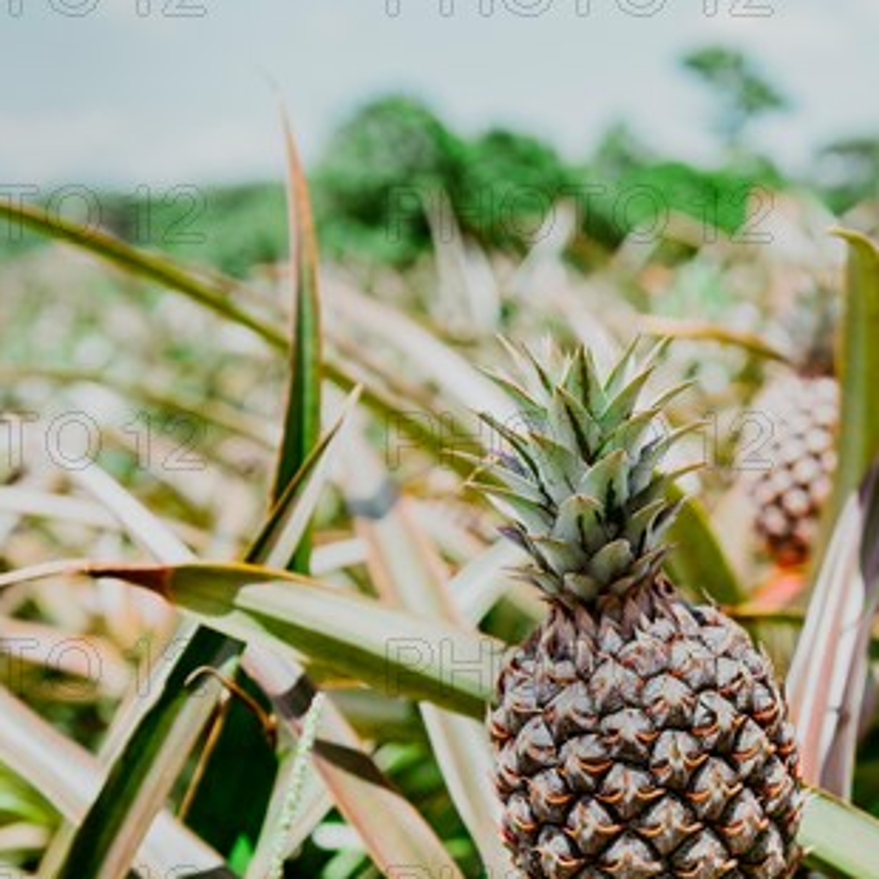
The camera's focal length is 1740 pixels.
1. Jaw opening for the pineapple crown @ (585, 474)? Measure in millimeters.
Approx. 83 millimeters
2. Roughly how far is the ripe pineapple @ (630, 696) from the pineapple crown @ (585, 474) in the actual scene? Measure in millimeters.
Approx. 96 millimeters
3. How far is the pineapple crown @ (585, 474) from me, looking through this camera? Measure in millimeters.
Approx. 738 millimeters
